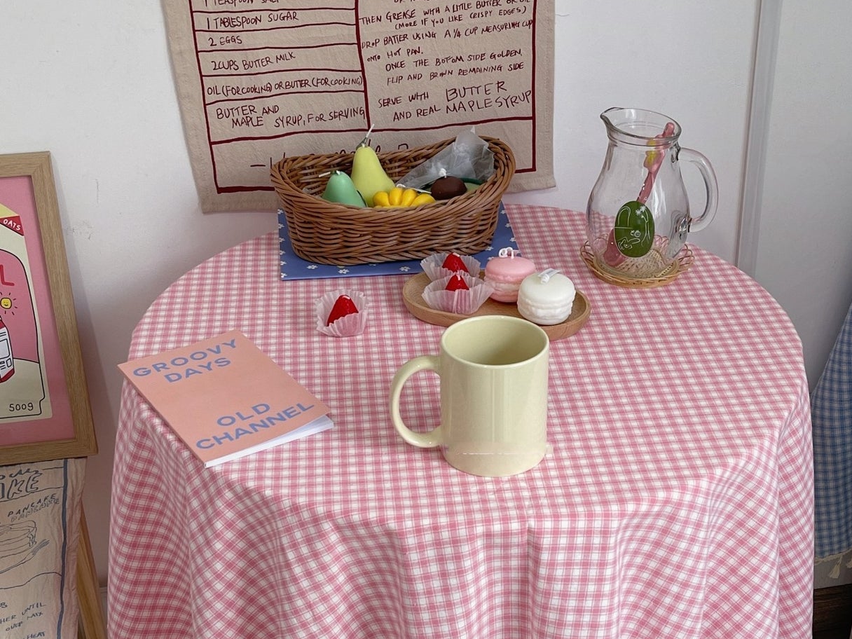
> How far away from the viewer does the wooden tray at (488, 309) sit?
164.6 cm
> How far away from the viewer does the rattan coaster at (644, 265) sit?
168.5 cm
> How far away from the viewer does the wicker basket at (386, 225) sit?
167.0 cm
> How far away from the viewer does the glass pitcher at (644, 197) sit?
168.1 cm
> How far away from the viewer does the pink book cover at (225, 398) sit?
150.2 cm
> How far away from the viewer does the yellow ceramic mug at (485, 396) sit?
138.5 cm
